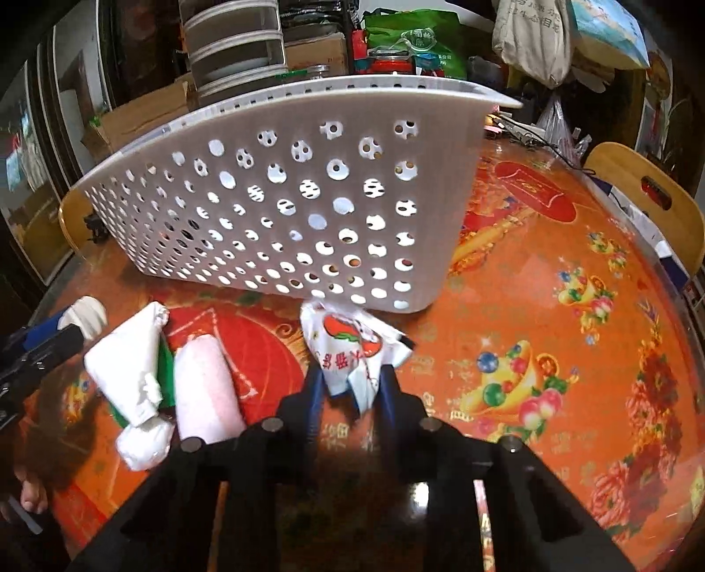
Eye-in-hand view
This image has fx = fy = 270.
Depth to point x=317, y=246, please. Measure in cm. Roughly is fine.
12 centimeters
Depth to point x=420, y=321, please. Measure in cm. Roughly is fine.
16 centimeters
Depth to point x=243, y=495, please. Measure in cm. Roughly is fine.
5 centimeters
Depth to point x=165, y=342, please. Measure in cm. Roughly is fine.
15 centimeters
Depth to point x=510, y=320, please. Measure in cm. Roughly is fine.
15 centimeters
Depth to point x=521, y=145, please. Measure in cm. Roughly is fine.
41 centimeters
